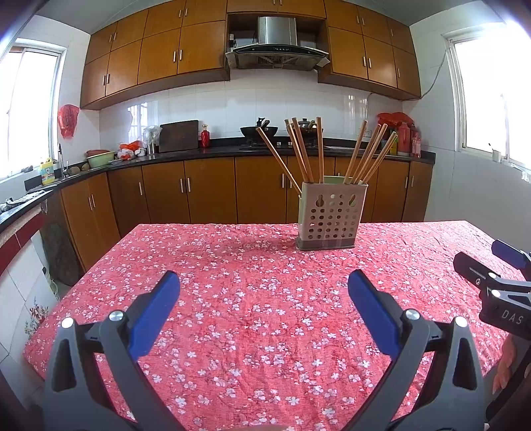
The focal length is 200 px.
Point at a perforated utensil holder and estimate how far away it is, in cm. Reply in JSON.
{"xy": [331, 208], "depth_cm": 37.4}
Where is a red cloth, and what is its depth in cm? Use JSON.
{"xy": [264, 337], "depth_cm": 21.6}
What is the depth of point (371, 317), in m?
0.08
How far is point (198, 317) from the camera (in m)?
0.24
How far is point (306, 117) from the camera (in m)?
1.82
